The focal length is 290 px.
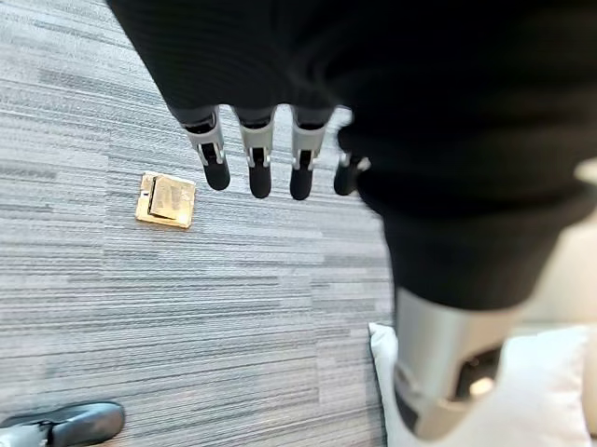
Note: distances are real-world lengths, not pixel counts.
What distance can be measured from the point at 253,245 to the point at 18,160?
17.63 inches

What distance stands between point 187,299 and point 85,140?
365mm

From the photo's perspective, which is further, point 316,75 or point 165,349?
point 165,349

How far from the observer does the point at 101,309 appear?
1.737 feet

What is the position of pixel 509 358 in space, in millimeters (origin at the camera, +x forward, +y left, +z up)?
(562, -394, -224)

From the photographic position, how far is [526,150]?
1.80 inches

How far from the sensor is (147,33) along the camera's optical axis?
0.219ft

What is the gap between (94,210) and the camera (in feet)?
1.807

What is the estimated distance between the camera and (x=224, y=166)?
169mm

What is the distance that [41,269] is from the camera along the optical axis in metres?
0.500

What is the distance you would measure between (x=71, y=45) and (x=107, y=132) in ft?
0.643

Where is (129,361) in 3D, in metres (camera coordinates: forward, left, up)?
(0.535, 0.318, -0.220)

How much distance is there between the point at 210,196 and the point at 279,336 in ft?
1.178

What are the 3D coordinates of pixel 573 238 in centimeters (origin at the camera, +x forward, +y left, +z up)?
(62.1, -57.2, 0.5)

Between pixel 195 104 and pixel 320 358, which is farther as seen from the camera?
pixel 320 358

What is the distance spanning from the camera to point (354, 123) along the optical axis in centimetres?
6.4

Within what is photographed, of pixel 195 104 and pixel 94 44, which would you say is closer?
pixel 195 104

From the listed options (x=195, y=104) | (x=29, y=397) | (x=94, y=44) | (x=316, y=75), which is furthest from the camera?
(x=94, y=44)

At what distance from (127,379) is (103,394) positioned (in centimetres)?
4.0

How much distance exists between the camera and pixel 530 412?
0.533m

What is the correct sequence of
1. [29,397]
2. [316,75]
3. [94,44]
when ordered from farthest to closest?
[94,44]
[29,397]
[316,75]

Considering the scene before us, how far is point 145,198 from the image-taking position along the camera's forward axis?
59.4cm

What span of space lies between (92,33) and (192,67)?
30.54 inches
